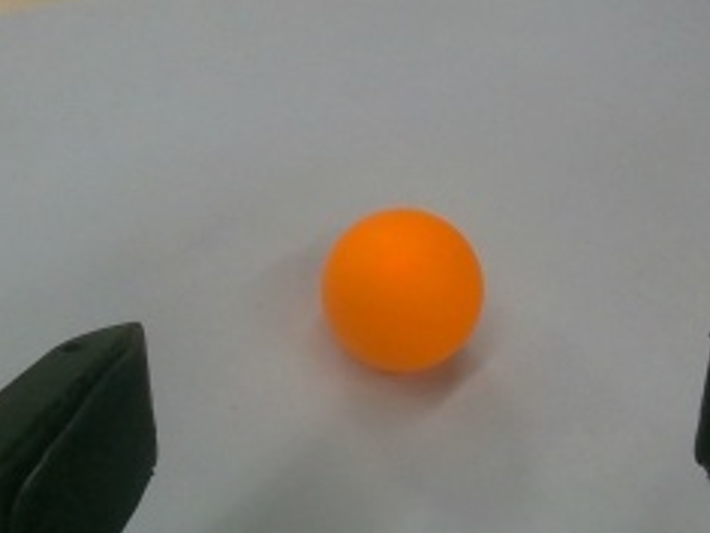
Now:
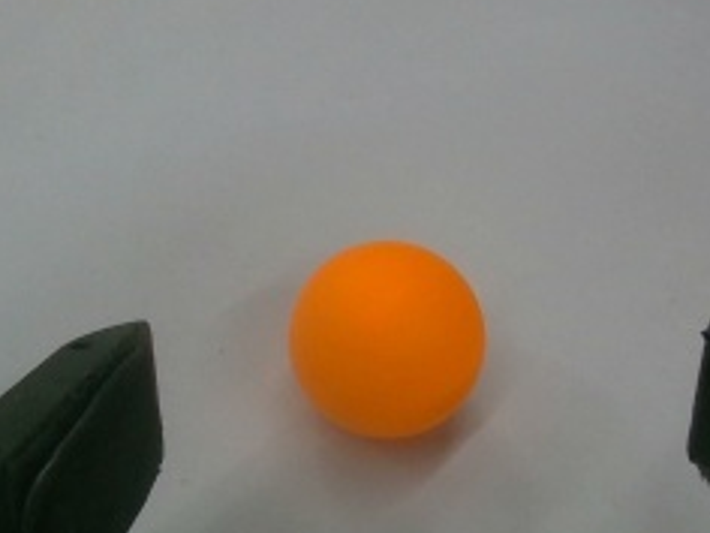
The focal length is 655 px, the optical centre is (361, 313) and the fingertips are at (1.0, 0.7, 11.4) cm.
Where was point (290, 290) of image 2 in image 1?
[319, 252]
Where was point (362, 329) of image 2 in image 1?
[384, 278]
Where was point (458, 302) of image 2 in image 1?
[462, 260]
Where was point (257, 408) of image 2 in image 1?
[290, 352]
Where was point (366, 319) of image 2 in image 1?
[387, 270]
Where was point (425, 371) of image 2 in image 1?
[436, 311]
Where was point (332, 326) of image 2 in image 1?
[358, 280]
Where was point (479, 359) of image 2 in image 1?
[479, 309]
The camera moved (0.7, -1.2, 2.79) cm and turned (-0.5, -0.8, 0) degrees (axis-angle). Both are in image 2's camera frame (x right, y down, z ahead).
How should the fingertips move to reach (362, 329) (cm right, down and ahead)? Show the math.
In image 1: (384, 278)
Lens distortion: small
With the camera's turn undone = (384, 278) rotated by (0.5, 0.8, 0) degrees = (393, 272)
Shift in y = 272 − 329 = -57 px
Pixels from centre = 272 − 313 = -41 px
Depth = (focal length × move down − pixels from centre × move ahead) ÷ shift = (655 × (-1.2) − (-41) × 2.79) ÷ (-57) = (-786 − (-114.39)) ÷ (-57) = -671.61 ÷ (-57) = 11.8 cm
Right of the camera = (x − centre x) × depth ÷ focal length = (362 − 361) × 11.8 ÷ 655 = 0.0 cm
Down from the camera = (y − centre y) × depth ÷ focal length = (329 − 313) × 11.8 ÷ 655 = 0.3 cm
Offset = (right, down, depth) − fingertips = (0.0, 0.3, 11.8) − (1.0, 0.7, 11.4) = (-1.0, -0.4, 0.4) cm
Would the fingertips close on that exact spot? maybe
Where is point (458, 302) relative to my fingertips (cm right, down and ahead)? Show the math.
In image 1: (462, 260)
Lens distortion: small
With the camera's turn undone = (462, 260) rotated by (0.5, 0.8, 0) degrees = (471, 254)
Shift in y = 254 − 302 = -48 px
Pixels from centre = 254 − 313 = -59 px
Depth = (focal length × move down − pixels from centre × move ahead) ÷ shift = (655 × (-1.2) − (-59) × 2.79) ÷ (-48) = (-786 − (-164.61)) ÷ (-48) = -621.39 ÷ (-48) = 12.9 cm
Right of the camera = (x − centre x) × depth ÷ focal length = (458 − 361) × 12.9 ÷ 655 = 1.9 cm
Down from the camera = (y − centre y) × depth ÷ focal length = (302 − 313) × 12.9 ÷ 655 = -0.2 cm
Offset = (right, down, depth) − fingertips = (1.9, -0.2, 12.9) − (1.0, 0.7, 11.4) = (0.9, -0.9, 1.5) cm
Would the fingertips close on that exact spot? no
